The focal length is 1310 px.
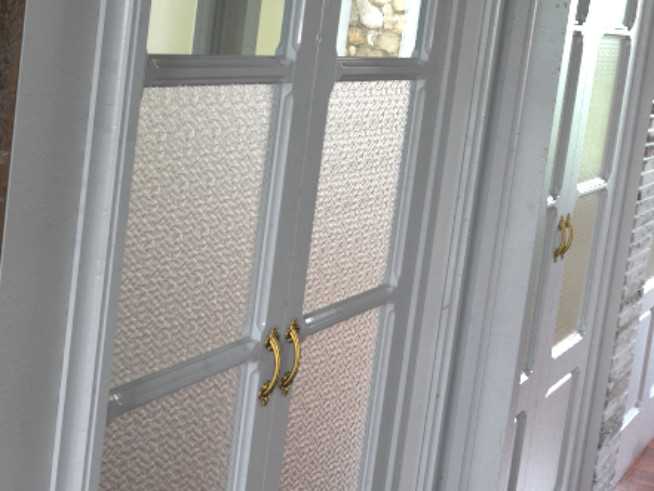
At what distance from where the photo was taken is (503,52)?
8.30ft

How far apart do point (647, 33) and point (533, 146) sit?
4.70ft

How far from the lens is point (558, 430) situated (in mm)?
3810

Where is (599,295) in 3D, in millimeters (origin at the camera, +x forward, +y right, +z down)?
(3910, 820, 152)

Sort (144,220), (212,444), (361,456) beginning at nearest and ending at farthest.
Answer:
(144,220), (212,444), (361,456)

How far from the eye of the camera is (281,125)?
6.19 feet

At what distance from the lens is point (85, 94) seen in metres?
1.37

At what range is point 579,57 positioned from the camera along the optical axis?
127 inches

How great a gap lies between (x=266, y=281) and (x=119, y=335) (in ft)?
1.14

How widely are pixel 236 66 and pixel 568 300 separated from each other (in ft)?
6.95

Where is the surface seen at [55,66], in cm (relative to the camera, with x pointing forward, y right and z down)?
(132, -27, -18)

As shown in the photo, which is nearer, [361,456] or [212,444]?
[212,444]

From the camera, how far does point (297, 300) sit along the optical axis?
2029 mm

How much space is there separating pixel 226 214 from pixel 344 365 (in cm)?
57

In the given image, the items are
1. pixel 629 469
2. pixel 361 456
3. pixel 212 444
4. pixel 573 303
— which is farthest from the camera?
pixel 629 469

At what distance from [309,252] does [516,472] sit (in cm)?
161

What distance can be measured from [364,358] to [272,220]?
0.53 m

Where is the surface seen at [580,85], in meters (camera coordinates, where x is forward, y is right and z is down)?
(3.26, 0.64, -0.40)

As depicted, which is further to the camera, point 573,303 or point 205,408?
point 573,303

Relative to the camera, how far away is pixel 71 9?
132cm

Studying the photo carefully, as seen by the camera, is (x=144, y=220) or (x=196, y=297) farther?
(x=196, y=297)

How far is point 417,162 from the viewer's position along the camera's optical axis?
2365 mm

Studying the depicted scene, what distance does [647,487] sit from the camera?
187 inches
